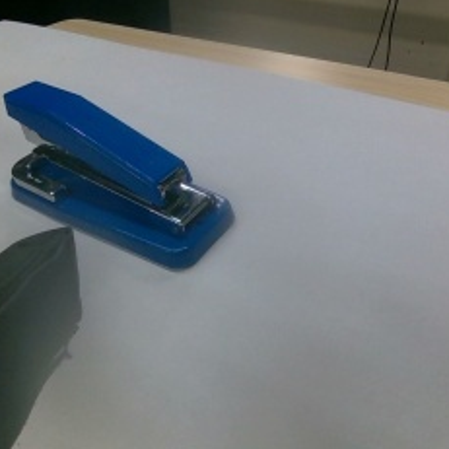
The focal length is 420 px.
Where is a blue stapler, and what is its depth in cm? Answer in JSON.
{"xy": [100, 177], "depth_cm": 22.1}
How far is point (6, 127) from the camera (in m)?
0.318
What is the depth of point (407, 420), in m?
0.142
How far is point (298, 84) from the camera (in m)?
0.349
